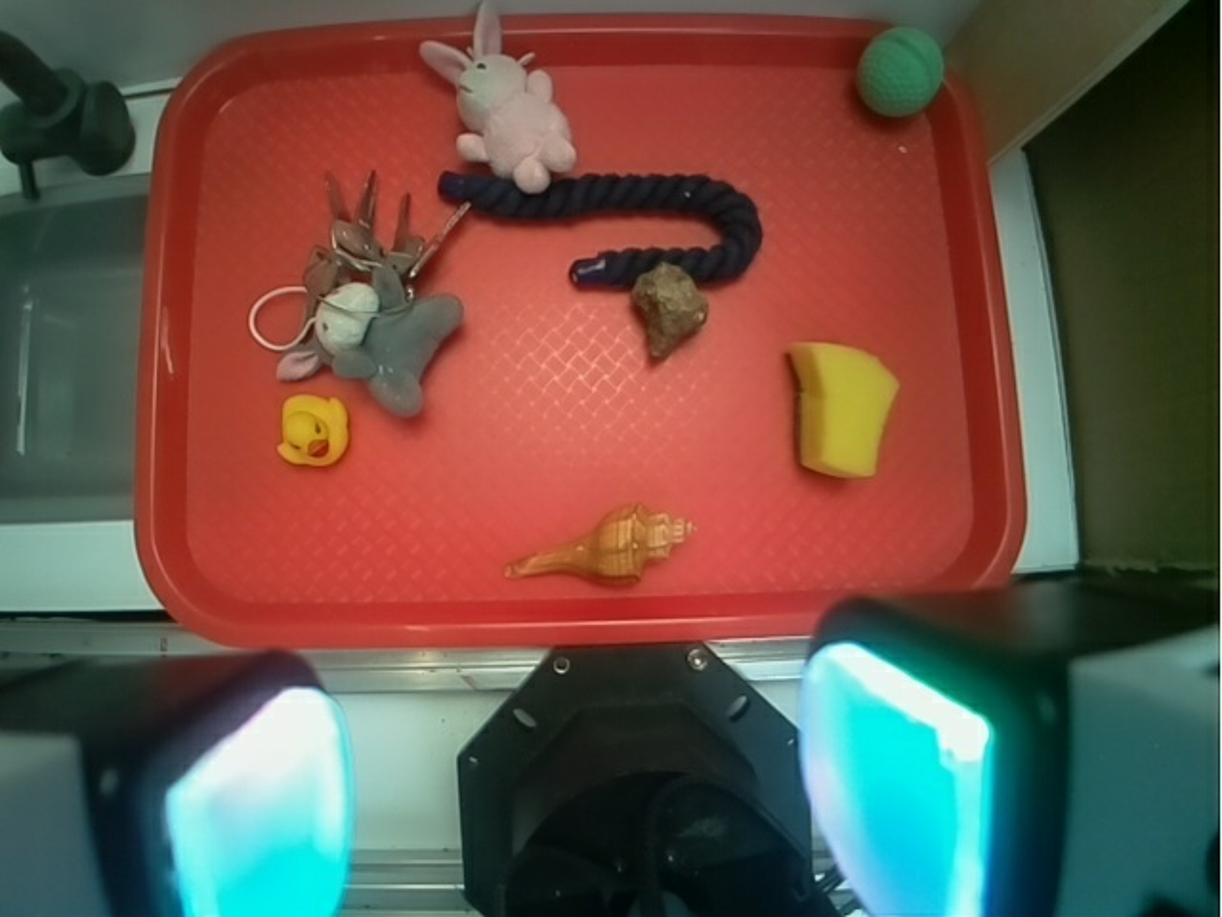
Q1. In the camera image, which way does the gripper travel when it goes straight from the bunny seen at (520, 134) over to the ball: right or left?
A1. right

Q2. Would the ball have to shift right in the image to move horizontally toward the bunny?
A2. no

